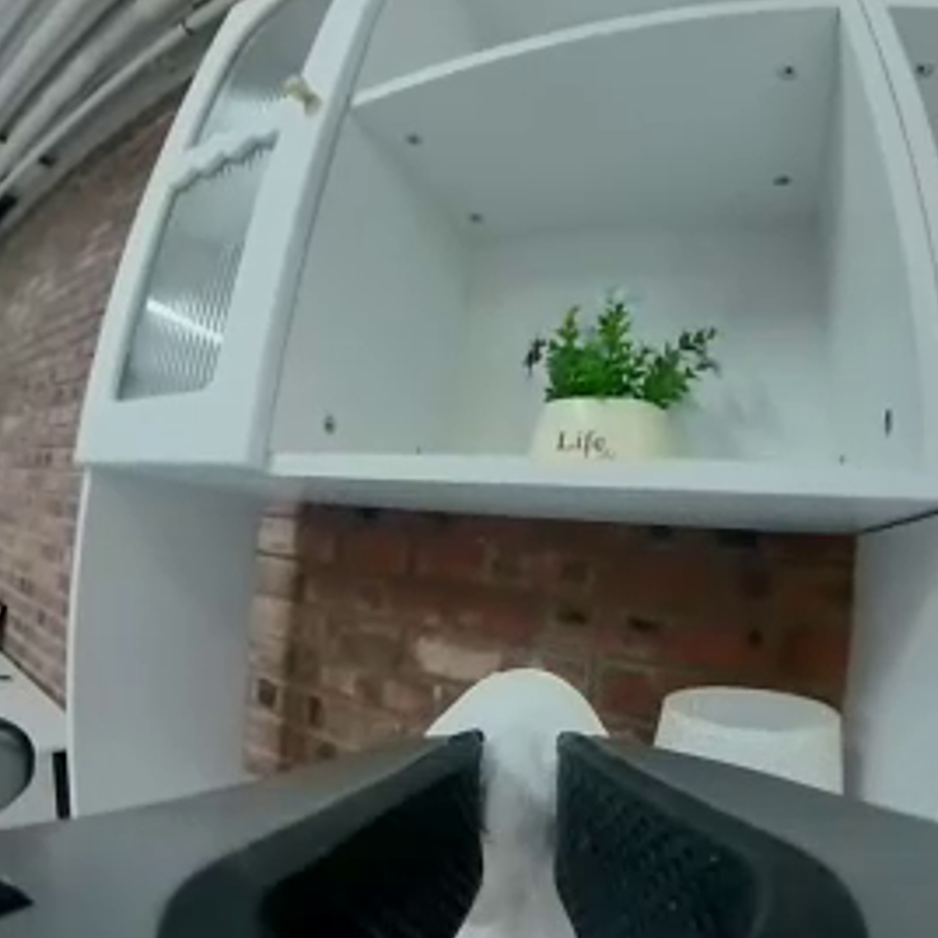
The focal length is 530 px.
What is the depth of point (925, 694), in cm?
21.7
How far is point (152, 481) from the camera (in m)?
0.515
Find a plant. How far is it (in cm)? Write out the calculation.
Location: (586, 365)
Edges: (620, 398), (626, 303)
Apparent span = sqrt((626 - 620)^2 + (398 - 303)^2) = 95 px
Actual span: about 7.6 cm
Distance from the camera = focal length * actual span / apparent span = 530 * 7.6 / 95 = 42.4 cm
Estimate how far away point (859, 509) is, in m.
0.246
